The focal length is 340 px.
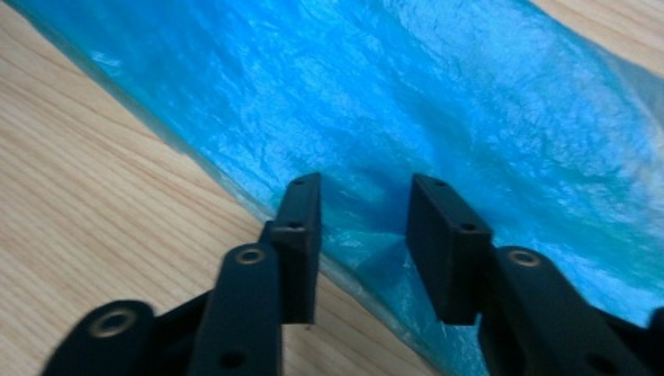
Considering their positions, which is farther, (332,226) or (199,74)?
(199,74)

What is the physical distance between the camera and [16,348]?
0.327 ft

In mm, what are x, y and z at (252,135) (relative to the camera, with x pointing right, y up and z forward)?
(-27, 18, 118)

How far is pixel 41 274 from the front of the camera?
10.5cm

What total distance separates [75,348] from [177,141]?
0.079 m

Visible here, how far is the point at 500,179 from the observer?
0.107m

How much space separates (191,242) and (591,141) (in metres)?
0.142

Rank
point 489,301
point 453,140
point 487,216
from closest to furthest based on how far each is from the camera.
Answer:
1. point 489,301
2. point 487,216
3. point 453,140

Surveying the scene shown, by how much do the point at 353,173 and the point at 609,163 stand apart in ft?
0.307

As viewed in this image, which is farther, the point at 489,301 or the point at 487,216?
the point at 487,216

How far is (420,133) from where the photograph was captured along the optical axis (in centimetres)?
11.8

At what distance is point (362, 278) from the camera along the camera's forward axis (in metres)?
0.106

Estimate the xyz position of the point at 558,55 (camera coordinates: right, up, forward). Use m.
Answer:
(0.087, 0.050, 0.129)

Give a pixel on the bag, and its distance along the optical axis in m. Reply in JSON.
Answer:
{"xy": [486, 118], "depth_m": 0.122}

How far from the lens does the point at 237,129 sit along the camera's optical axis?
0.387ft

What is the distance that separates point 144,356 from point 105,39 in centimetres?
12.2

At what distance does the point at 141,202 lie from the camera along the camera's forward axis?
11.1 centimetres

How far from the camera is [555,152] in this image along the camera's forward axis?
11.9 centimetres
